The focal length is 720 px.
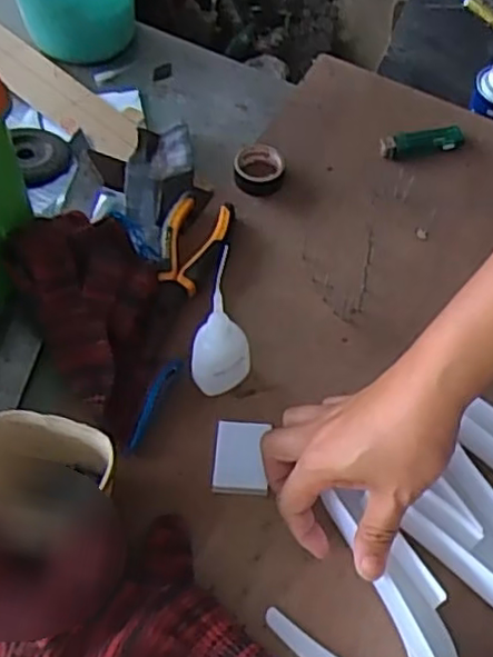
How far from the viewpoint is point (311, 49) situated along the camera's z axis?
1.72 metres

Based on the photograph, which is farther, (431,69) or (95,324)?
(431,69)

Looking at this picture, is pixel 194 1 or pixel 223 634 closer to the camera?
pixel 223 634

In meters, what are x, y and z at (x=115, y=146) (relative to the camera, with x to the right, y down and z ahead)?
(-0.119, -0.166, 0.684)

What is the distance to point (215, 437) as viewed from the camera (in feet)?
1.72

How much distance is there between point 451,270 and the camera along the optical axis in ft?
1.96

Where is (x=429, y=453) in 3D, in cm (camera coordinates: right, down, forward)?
(10.2, 7.0, 39.2)

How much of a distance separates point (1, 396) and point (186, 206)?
0.687 feet

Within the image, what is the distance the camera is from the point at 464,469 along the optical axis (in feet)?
1.52

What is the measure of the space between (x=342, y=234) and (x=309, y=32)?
128.9 cm

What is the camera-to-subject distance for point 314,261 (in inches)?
23.68

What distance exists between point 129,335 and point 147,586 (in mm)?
181

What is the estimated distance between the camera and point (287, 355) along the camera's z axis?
1.847 feet

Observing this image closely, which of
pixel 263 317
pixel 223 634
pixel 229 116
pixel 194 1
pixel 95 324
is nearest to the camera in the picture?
pixel 223 634

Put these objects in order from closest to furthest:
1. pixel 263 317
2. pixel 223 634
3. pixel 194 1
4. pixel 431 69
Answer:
1. pixel 223 634
2. pixel 263 317
3. pixel 431 69
4. pixel 194 1

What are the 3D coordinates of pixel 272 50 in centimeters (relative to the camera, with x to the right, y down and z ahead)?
(6.2, -64.0, 169.7)

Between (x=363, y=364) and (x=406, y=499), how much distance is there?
0.525ft

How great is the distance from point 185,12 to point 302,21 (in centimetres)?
30.3

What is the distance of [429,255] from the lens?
60.9 cm

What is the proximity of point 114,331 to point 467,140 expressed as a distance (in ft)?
1.26

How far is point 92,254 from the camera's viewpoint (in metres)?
0.55

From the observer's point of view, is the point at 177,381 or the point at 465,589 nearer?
the point at 465,589

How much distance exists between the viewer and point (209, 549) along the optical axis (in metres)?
0.48
